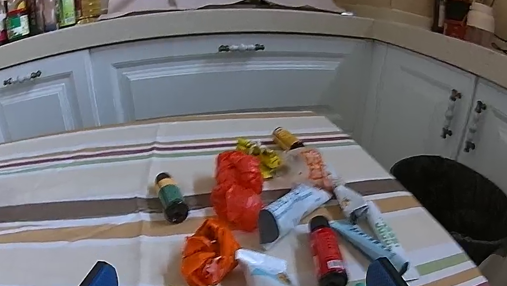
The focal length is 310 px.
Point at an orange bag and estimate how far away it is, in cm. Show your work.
Position in the image: (209, 250)
Opposite edges: (189, 236), (226, 274)
Size in pixels = √((226 - 189)² + (274 - 236)²) = 53 px
Physical size ≈ 3.8 cm
Depth = focal length × physical size / size in pixels = 310 × 3.8 / 53 = 22.2 cm
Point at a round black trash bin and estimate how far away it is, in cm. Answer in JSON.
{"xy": [468, 205], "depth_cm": 51.5}
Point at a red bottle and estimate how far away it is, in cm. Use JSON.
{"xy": [332, 275], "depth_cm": 20.5}
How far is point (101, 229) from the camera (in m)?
0.273
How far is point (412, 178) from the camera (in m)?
0.550
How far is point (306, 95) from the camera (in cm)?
86.4
